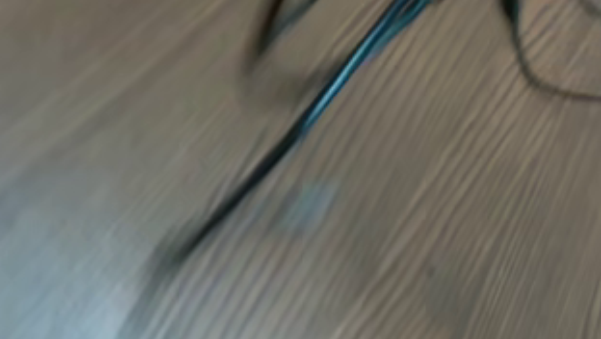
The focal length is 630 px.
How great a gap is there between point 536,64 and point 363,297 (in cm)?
29.4

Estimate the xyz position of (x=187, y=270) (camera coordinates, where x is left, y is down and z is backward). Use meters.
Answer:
(0.072, 0.065, -0.397)

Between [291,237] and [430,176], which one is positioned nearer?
[291,237]

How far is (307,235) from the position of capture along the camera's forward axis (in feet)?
1.420

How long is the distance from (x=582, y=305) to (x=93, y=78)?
402 millimetres

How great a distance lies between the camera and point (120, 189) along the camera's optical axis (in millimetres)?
406

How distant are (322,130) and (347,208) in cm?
6.5

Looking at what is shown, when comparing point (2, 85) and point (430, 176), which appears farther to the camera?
point (430, 176)

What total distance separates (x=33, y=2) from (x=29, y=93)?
0.073m

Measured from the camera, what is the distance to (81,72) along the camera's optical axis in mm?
432

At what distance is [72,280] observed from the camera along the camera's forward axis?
1.223 ft

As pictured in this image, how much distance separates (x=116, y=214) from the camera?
39.9cm

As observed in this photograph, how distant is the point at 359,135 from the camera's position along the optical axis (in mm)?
482

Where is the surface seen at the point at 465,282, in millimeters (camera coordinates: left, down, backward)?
(-121, 83, -457)

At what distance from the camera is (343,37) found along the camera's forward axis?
0.517 metres

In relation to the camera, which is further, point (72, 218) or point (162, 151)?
point (162, 151)

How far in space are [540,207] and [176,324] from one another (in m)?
0.307

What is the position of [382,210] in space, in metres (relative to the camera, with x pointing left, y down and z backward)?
(-0.060, 0.031, -0.459)

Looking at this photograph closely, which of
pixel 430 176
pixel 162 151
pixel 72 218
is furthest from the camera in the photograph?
pixel 430 176

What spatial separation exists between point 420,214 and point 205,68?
0.193 meters

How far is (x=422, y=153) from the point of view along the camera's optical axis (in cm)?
49.3

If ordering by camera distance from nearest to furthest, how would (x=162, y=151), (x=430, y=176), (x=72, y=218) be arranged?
(x=72, y=218), (x=162, y=151), (x=430, y=176)

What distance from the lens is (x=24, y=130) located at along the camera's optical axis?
0.403 metres
